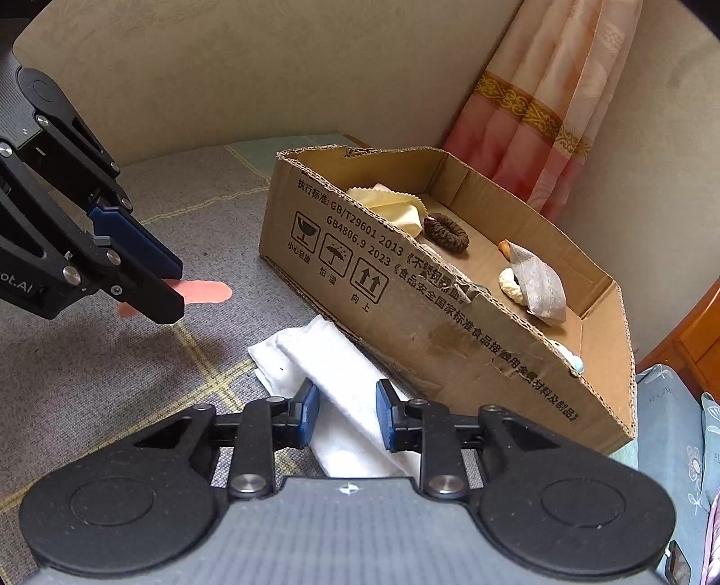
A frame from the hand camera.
Q1. What's the 3D distance the white folded cloth at (333, 387) to pixel (358, 455) (inches)?
A1. 1.2 inches

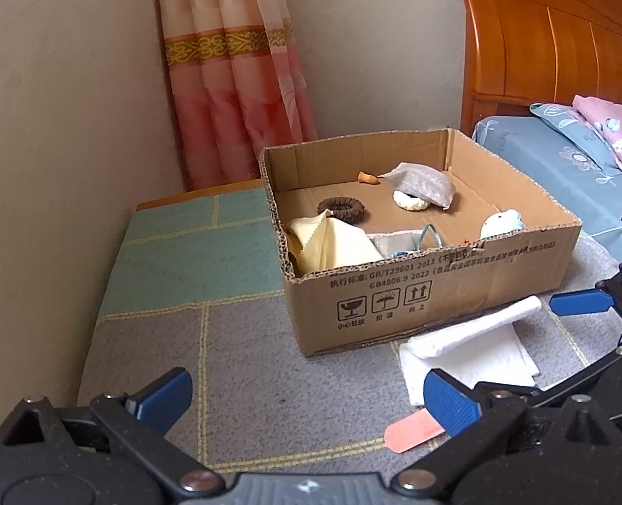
Q2. What's the 3D distance the grey pouch at (422, 182) to the pink strip at (414, 431) (inches)?
A2. 10.2 inches

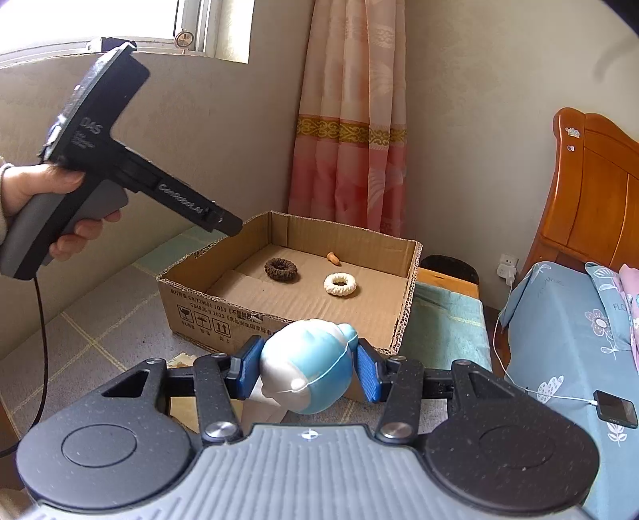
Q3. What's the 3D distance the shallow cardboard box at (224, 315) to pixel (69, 242) (inches)?
A3. 6.1 inches

